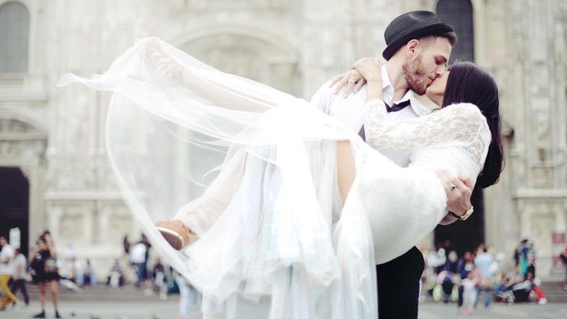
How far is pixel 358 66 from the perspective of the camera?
301 cm

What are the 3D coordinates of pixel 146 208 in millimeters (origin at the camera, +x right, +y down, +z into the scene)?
(-492, 176, 2937)

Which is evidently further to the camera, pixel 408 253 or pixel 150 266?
pixel 150 266

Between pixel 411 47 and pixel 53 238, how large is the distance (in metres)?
23.3

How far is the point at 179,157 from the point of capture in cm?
2566

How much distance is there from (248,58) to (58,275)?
45.2 feet

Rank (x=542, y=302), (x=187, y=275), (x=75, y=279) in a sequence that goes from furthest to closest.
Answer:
(x=75, y=279), (x=542, y=302), (x=187, y=275)

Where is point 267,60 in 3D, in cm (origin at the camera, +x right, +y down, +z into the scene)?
(-52, -318, 2632)

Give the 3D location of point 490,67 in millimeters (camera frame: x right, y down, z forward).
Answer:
(6591, -2906, 26062)

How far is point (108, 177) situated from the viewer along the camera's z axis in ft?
82.5

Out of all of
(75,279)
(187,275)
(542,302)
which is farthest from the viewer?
(75,279)

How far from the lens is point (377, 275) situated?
9.38 feet

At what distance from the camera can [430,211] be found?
8.53 feet

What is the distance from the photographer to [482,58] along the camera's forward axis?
2636 centimetres

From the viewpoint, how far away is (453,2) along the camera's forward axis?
1078 inches

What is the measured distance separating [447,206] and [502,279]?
1821 centimetres

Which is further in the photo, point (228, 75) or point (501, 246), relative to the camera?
point (501, 246)

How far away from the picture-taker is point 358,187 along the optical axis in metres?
2.58

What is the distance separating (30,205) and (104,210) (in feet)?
11.2

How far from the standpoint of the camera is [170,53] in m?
2.96

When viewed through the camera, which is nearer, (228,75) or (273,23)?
(228,75)

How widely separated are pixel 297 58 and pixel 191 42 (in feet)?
11.5

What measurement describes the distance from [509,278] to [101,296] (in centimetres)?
1034
